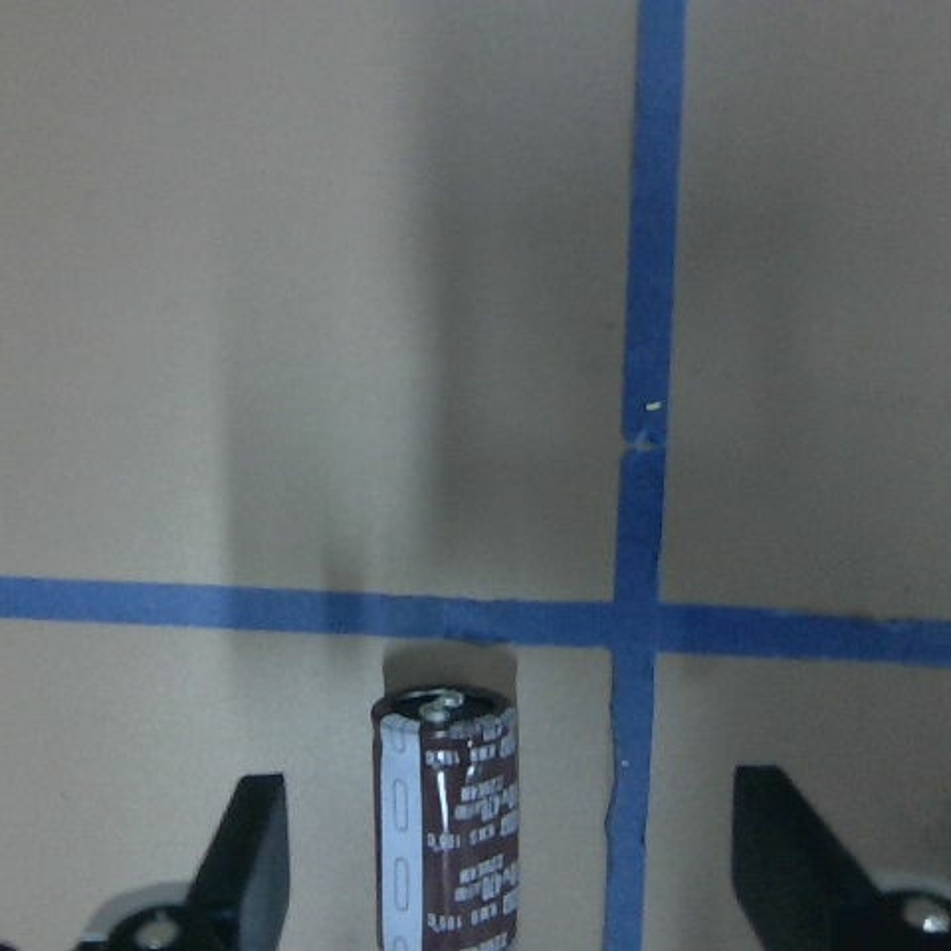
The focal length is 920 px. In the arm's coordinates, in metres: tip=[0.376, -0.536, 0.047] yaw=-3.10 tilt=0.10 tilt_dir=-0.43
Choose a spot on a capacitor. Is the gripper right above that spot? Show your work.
Capacitor: at (448, 791)
Where the gripper would land: (505, 758)
Gap right in the picture ≈ -0.011 m
Gap up in the picture ≈ -0.006 m
Picture right, in the arm's axes = (cos(yaw), sin(yaw)) = (cos(-3.10), sin(-3.10)) = (-0.999, -0.042)
Picture up, in the arm's axes = (-sin(yaw), cos(yaw)) = (0.042, -0.999)
Move = gap right × picture right + gap up × picture up = -0.011 × (-0.999, -0.042) + (-0.006) × (0.042, -0.999) = (0.011, 0.006) m
New position = tip + move = (0.376, -0.536) + (0.011, 0.006) = (0.387, -0.530) m
Length of the move = √(0.011² + 0.006²) = 0.013 m
Lined up (within 0.02 m)? 0.013 < 0.02, so yes
